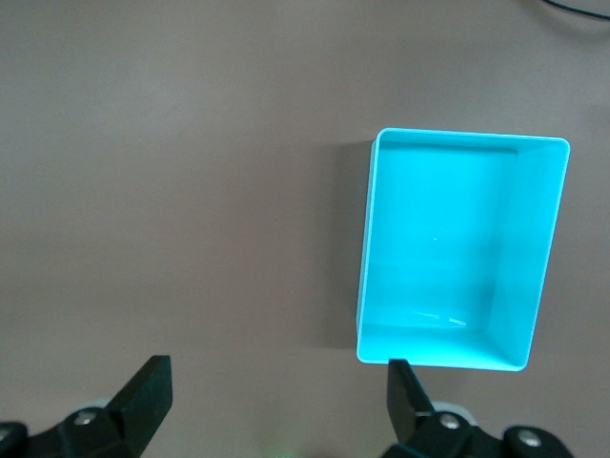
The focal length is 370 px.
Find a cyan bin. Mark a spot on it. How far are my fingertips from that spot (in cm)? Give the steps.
Where the fingertips would meet: at (283, 364), depth ≈ 16.4 cm
Cyan bin: at (457, 135), depth ≈ 45.6 cm
Forward = object depth − fingertip depth = 45.6 − 16.4 = 29.2 cm
Right of the fingertips ≈ 19.8 cm
Down from the fingertips ≈ -17.8 cm
Straight-line distance = √(forward² + right² + down²) = √(29.2² + 19.8² + (-17.8)²) = 39.5 cm
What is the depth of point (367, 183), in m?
0.568
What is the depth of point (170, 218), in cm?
58.4
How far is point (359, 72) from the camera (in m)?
0.534
